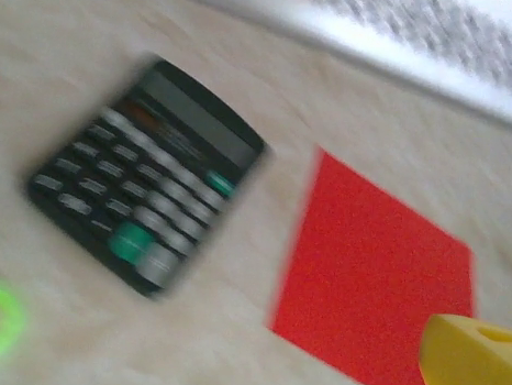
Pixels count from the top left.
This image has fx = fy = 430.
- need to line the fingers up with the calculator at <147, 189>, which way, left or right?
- I'd say left.
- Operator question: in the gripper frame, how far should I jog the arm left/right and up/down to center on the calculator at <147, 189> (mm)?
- It's 39 millimeters left and 65 millimeters down.
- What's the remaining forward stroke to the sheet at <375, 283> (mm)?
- That'd be 219 millimeters.
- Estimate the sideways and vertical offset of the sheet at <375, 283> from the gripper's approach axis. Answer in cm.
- Shift 14.4 centimeters right and 16.9 centimeters down.
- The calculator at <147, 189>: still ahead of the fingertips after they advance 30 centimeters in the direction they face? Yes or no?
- no
